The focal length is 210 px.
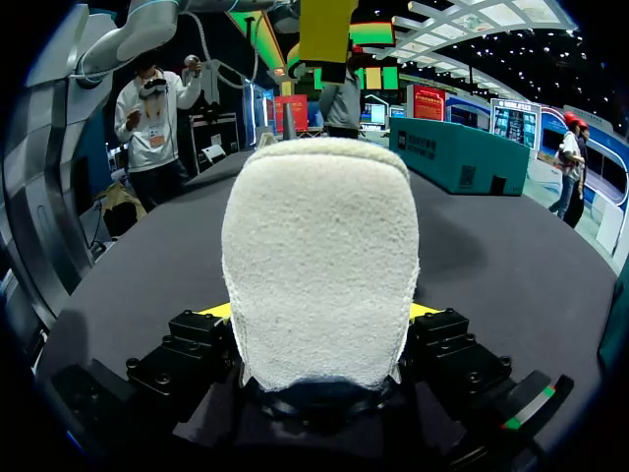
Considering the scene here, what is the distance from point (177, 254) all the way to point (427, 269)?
0.904 ft

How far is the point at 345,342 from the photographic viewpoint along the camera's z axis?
0.054m

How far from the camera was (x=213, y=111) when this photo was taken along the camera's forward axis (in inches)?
74.20

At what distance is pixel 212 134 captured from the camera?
193.3cm

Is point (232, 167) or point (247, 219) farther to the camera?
point (232, 167)

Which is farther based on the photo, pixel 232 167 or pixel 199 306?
pixel 232 167

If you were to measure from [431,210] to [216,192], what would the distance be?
1.329 feet

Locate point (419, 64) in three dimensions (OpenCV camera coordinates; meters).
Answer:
(3.519, -5.687, 5.041)

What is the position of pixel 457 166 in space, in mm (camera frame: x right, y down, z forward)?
(266, -115, 326)

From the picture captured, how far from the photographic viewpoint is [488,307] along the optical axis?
0.411 feet

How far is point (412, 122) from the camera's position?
46.1 centimetres

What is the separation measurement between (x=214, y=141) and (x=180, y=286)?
232.4cm

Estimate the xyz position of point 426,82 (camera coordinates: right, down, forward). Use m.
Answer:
(3.809, -5.131, 5.388)

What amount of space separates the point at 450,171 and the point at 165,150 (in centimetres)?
139.2

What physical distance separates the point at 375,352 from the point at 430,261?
0.540ft

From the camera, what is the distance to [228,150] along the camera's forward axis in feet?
7.517

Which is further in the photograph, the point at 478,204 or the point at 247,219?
the point at 478,204

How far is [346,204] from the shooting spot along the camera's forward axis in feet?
0.170

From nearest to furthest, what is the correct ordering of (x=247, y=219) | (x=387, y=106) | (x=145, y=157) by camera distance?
(x=247, y=219)
(x=145, y=157)
(x=387, y=106)

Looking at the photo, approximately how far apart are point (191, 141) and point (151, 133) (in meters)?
0.883

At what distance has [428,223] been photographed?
0.842ft

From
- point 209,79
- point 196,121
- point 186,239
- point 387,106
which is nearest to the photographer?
point 186,239

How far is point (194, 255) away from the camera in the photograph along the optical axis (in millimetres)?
207
